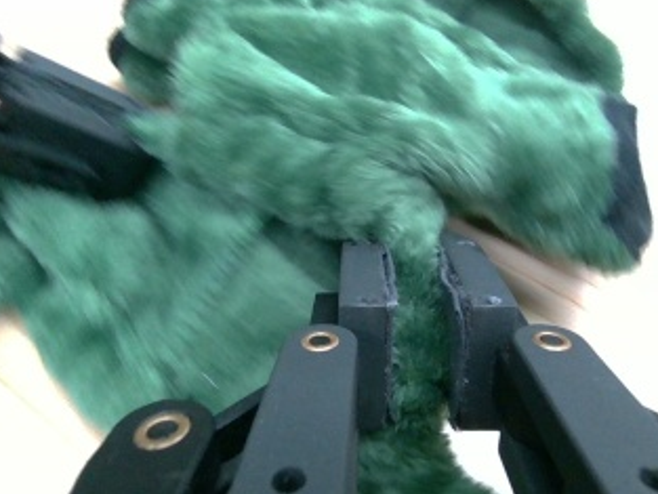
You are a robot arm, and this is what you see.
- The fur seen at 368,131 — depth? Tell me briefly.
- About 8.8 cm.
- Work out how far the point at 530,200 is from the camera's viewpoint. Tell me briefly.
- Roughly 9.0 cm.
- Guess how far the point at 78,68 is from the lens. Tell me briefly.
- 18.1 cm from the camera.
